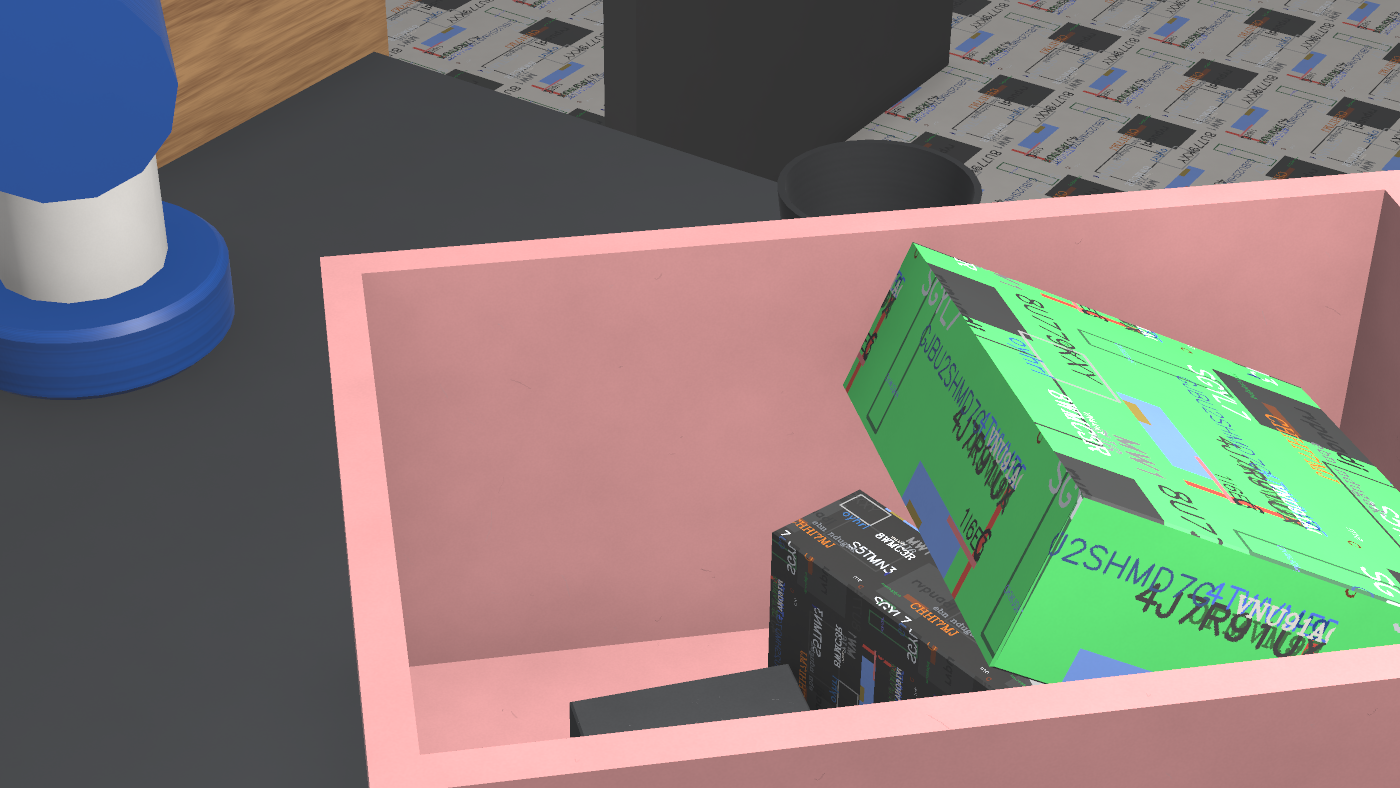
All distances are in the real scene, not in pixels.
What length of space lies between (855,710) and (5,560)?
1.472 feet

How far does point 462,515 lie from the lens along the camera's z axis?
838 millimetres

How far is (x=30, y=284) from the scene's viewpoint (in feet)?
3.335

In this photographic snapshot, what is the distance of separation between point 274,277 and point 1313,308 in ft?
1.598

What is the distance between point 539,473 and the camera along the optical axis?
0.834 meters

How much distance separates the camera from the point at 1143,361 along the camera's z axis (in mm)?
792

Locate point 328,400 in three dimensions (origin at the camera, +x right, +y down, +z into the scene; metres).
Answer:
(-0.159, 0.003, 1.021)

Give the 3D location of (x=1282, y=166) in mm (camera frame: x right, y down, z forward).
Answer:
(764, -298, 3134)

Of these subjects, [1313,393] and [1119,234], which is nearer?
[1119,234]

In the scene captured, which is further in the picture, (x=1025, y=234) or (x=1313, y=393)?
(x=1313, y=393)

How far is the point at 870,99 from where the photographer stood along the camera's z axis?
319.7 centimetres

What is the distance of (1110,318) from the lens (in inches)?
32.57

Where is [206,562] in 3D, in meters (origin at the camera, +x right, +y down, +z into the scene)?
(-0.191, 0.065, 0.927)

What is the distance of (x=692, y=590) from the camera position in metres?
0.875

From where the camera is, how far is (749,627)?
0.890 metres

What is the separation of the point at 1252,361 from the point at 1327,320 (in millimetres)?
30

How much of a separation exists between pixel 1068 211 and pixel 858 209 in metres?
0.204

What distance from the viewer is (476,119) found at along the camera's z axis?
1242mm

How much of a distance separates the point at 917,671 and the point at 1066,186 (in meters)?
2.389

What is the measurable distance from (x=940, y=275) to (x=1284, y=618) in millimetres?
177
